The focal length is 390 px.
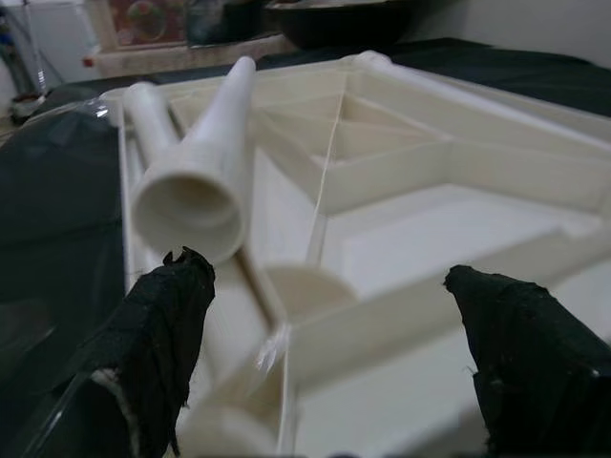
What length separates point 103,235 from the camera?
25.9 centimetres

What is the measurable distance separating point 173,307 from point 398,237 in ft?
0.58

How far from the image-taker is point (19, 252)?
0.25m

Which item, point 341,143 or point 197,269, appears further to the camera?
point 341,143

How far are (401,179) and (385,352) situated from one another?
0.16m

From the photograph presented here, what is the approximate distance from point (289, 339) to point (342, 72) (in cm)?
46.3

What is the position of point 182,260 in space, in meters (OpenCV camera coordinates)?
(-0.032, 0.007, 0.098)

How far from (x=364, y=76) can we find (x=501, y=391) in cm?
48.1

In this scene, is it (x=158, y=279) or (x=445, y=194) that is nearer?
(x=158, y=279)

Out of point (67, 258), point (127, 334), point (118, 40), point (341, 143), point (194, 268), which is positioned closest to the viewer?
point (127, 334)

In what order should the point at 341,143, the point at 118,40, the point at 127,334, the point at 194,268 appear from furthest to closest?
the point at 118,40
the point at 341,143
the point at 194,268
the point at 127,334

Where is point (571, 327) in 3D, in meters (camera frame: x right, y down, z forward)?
(0.046, 0.017, 0.068)

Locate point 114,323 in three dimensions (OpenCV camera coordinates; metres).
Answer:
(-0.034, 0.016, 0.068)

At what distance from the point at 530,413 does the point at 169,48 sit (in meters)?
1.10

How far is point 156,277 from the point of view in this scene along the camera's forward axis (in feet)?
0.28

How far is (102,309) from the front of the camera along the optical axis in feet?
0.65

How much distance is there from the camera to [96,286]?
0.21 metres

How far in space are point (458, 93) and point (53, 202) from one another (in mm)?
372

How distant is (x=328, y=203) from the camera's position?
252 mm

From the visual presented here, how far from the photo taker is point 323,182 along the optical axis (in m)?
0.26

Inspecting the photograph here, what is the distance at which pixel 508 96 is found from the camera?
363mm

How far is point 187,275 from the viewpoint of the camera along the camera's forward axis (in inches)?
3.52

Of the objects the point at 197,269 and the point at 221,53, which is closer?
the point at 197,269
